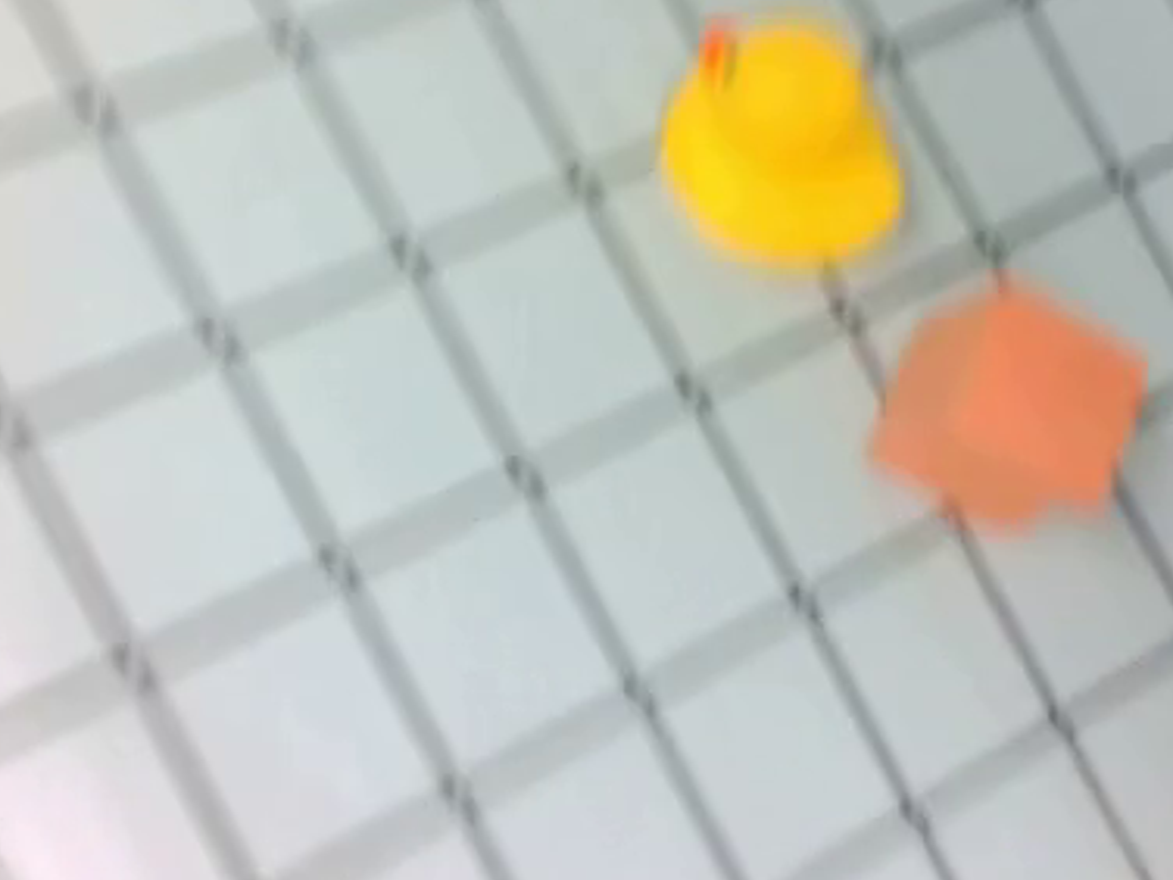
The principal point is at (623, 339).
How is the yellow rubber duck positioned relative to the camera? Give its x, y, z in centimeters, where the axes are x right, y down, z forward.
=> (3.0, -3.6, 36.8)
